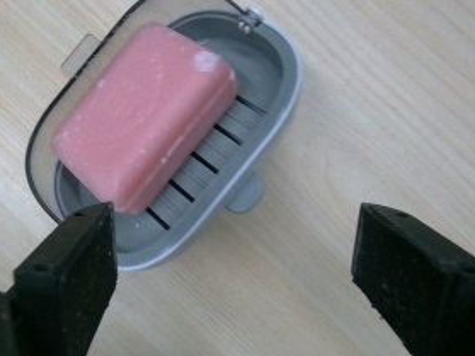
the pink soap bar real width (m) ... 0.052
distance camera to the grey slotted soap dish (m) ... 0.167
the pink soap bar camera range (m) ... 0.155
